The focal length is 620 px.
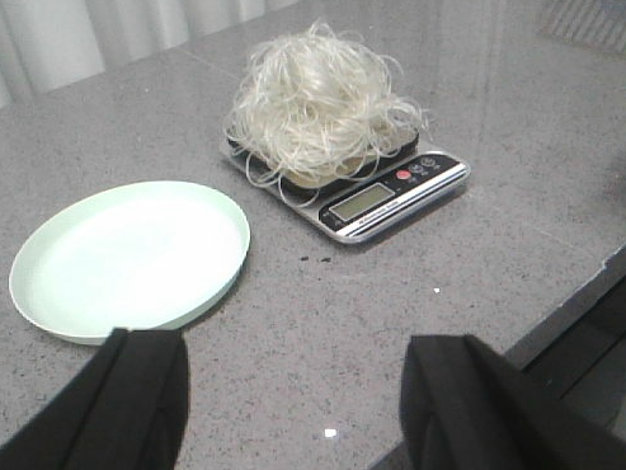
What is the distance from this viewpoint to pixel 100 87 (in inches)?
30.47

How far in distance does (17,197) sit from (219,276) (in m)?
0.256

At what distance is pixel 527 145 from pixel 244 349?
13.46 inches

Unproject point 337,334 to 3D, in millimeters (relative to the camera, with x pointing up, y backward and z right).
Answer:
(-68, -425, 16)

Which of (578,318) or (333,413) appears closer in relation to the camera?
(333,413)

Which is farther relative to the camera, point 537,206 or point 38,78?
point 38,78

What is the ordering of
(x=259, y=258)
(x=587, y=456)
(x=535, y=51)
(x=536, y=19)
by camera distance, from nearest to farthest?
(x=587, y=456)
(x=259, y=258)
(x=535, y=51)
(x=536, y=19)

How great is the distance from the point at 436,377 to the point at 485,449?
16 mm

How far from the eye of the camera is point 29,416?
0.390 meters

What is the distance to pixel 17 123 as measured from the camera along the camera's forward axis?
2.342ft

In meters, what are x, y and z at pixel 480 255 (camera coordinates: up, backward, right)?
(-0.016, -0.475, 0.127)

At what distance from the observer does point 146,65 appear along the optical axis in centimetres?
81.6

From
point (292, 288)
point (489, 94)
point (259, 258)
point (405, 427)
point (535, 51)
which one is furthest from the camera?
point (535, 51)

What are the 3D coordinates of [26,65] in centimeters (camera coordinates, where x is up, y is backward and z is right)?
(21.3, -77.8, -36.1)

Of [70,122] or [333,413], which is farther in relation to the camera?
[70,122]

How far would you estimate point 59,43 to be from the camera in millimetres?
767

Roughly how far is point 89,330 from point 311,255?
172 mm

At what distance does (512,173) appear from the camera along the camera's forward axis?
558 mm

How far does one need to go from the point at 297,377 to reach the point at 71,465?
327mm

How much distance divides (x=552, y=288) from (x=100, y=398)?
0.405 metres

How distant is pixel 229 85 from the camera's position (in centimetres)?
74.6

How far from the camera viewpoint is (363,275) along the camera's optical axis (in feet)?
1.536

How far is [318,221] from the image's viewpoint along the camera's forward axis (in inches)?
19.23
